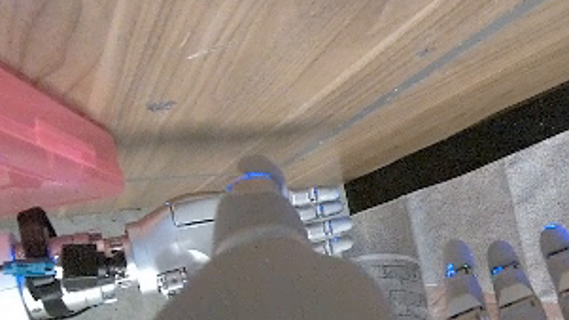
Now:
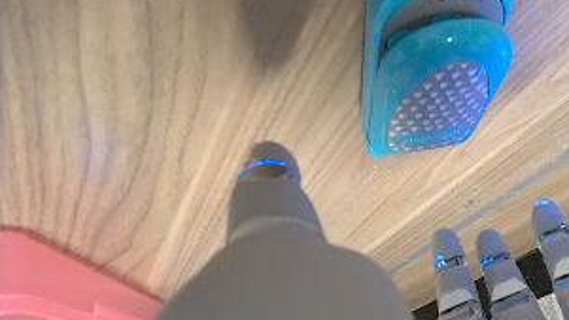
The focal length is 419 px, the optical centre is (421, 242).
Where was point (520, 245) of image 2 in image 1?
[479, 107]
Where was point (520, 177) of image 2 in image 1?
[477, 26]
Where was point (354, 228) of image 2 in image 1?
[304, 68]
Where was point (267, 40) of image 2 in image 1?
out of view
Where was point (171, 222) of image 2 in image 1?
[105, 36]
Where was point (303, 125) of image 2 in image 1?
out of view
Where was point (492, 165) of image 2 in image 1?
[447, 8]
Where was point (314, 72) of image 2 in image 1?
out of view
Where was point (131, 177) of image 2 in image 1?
out of view
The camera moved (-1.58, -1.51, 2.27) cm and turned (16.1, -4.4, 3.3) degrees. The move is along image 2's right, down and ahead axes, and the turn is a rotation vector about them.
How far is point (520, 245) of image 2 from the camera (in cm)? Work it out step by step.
Same point in image 1: (479, 107)
Lens distortion: small, but non-square pixels can throw off triangulation
Estimated depth ~ 59.4 cm
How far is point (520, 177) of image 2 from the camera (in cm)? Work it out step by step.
Same point in image 1: (477, 26)
Lens distortion: small, but non-square pixels can throw off triangulation
Estimated depth ~ 35.0 cm
